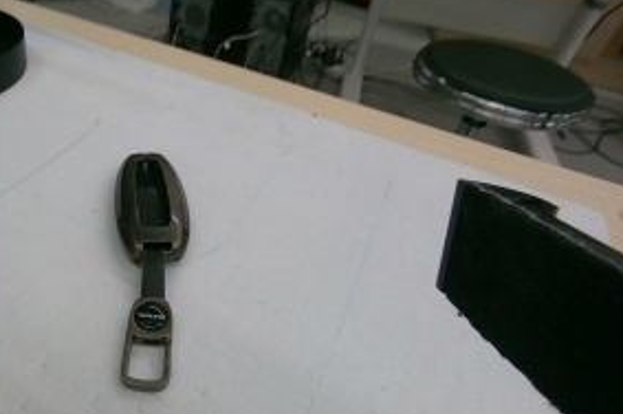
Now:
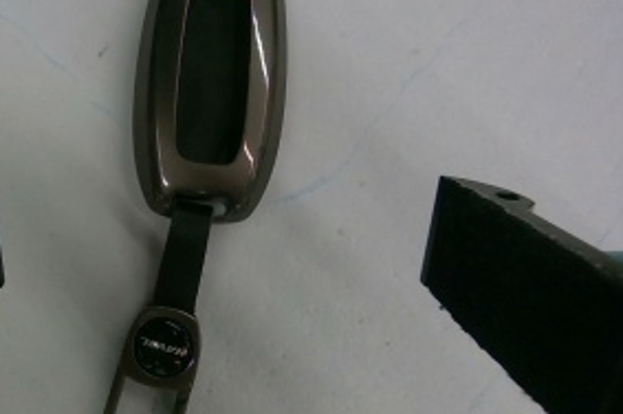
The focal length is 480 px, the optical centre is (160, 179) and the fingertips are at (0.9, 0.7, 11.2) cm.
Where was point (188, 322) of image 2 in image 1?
[162, 302]
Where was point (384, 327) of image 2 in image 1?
[273, 303]
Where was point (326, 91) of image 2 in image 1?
[209, 211]
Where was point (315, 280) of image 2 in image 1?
[229, 288]
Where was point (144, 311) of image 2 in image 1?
[136, 302]
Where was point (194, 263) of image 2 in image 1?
[160, 273]
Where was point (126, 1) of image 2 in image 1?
[104, 190]
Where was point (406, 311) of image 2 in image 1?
[284, 295]
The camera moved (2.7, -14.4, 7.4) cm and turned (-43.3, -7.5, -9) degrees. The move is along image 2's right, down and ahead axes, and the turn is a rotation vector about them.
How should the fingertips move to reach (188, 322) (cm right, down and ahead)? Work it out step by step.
Same point in image 1: (162, 302)
Lens distortion: small
Without the rotation = (162, 302) rotated by (43.3, 7.5, 9) degrees = (242, -81)
Disparity in y = -81 - 322 = -403 px
Pixels from centre = -81 - 179 = -260 px
Depth = (focal length * move down - pixels from centre * move ahead) / disparity = (480 * (-14.4) - (-260) * 7.4) / (-403) = (-6912 - (-1924)) / (-403) = -4988 / (-403) = 12.4 cm
Right of the camera = (x - centre x) * depth / focal length = (188 - 160) * 12.4 / 480 = 0.7 cm
Down from the camera = (y - centre y) * depth / focal length = (322 - 179) * 12.4 / 480 = 3.7 cm
Offset = (right, down, depth) - fingertips = (0.7, 3.7, 12.4) - (0.9, 0.7, 11.2) = (-0.2, 3.0, 1.2) cm
Between the fingers? no
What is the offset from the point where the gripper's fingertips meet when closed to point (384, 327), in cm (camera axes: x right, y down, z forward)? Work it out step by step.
Same point in image 1: (273, 303)
Lens distortion: small
Without the rotation = (273, 303) rotated by (43.3, 7.5, 9) degrees = (367, -61)
Disparity in y = -61 - 327 = -388 px
Pixels from centre = -61 - 179 = -240 px
Depth = (focal length * move down - pixels from centre * move ahead) / disparity = (480 * (-14.4) - (-240) * 7.4) / (-388) = (-6912 - (-1776)) / (-388) = -5136 / (-388) = 13.2 cm
Right of the camera = (x - centre x) * depth / focal length = (384 - 160) * 13.2 / 480 = 6.2 cm
Down from the camera = (y - centre y) * depth / focal length = (327 - 179) * 13.2 / 480 = 4.1 cm
Offset = (right, down, depth) - fingertips = (6.2, 4.1, 13.2) - (0.9, 0.7, 11.2) = (5.3, 3.4, 2.0) cm
Between the fingers? no
